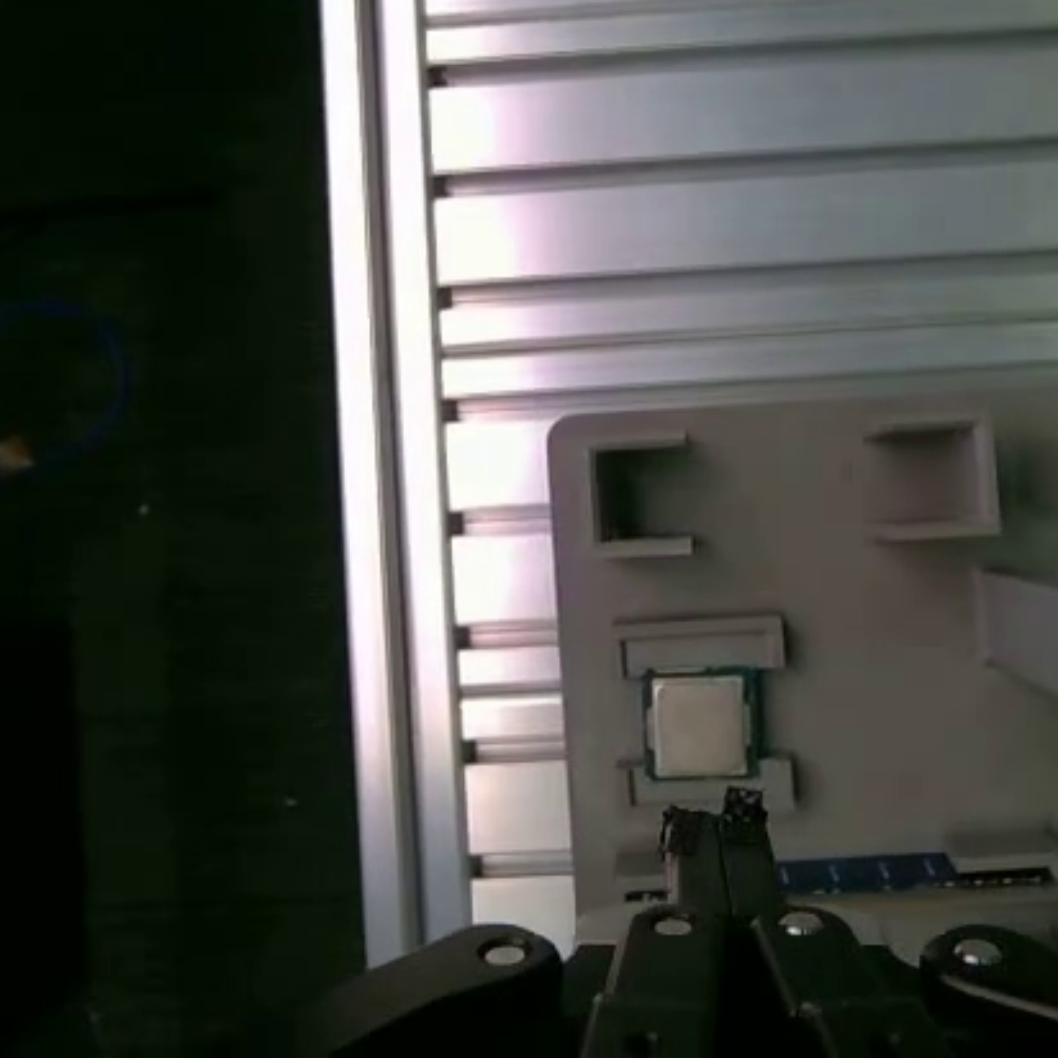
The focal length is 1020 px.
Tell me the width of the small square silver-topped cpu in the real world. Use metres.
0.034 m
